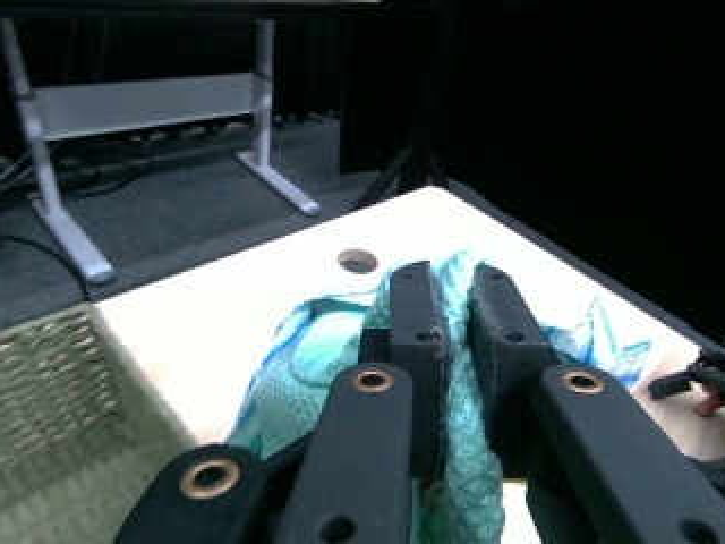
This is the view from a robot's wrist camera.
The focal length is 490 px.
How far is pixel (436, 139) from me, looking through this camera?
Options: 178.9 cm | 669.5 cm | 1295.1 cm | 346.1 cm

178.9 cm

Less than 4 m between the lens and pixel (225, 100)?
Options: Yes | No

Yes

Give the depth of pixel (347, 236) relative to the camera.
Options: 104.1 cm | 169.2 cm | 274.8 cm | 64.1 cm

64.1 cm

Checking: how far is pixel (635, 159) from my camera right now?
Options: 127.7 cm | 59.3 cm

127.7 cm

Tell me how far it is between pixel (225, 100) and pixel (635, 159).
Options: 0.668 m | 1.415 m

1.415 m

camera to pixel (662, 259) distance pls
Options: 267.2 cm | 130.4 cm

130.4 cm

